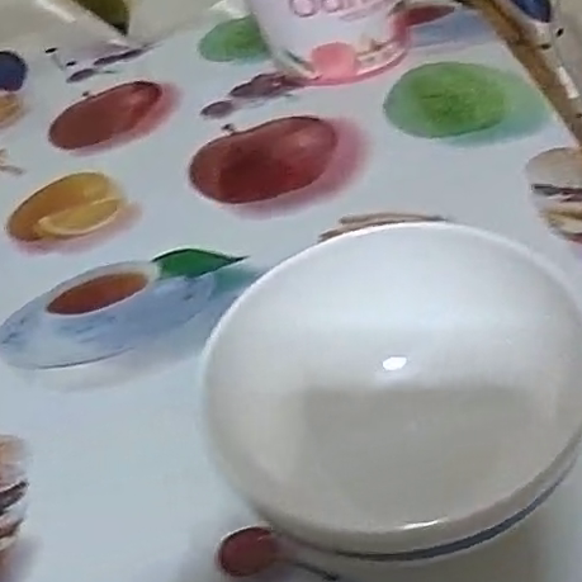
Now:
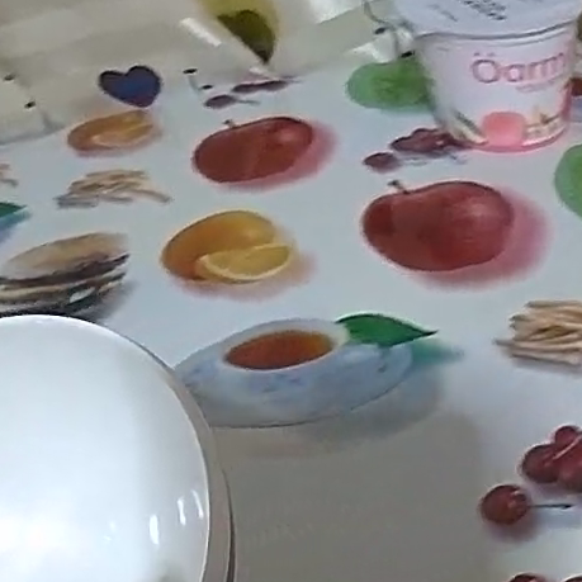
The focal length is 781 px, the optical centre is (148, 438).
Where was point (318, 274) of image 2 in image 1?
[143, 219]
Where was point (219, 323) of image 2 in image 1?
[48, 276]
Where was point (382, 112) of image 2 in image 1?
[230, 64]
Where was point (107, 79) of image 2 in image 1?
out of view
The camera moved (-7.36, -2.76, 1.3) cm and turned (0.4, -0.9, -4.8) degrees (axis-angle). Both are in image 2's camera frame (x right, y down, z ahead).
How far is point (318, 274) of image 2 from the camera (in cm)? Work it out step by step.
Same point in image 1: (143, 219)
Lens distortion: too large to triangulate
Depth by eye ≈ 38.4 cm
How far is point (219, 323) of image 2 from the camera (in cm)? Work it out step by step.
Same point in image 1: (48, 276)
Lens distortion: small
Corrected for the turn = (48, 276) rotated by (-0.4, 0.9, 4.8) degrees = (74, 275)
Parallax in x = 74 − 219 = -145 px
Pixels from centre = 74 − 148 = -74 px
Depth = (focal length × move right − pixels from centre × move ahead) ÷ parallax = (781 × (-7.36) − (-74) × 1.3) ÷ (-145) = (-5748.16 − (-96.2)) ÷ (-145) = -5651.96 ÷ (-145) = 39.0 cm
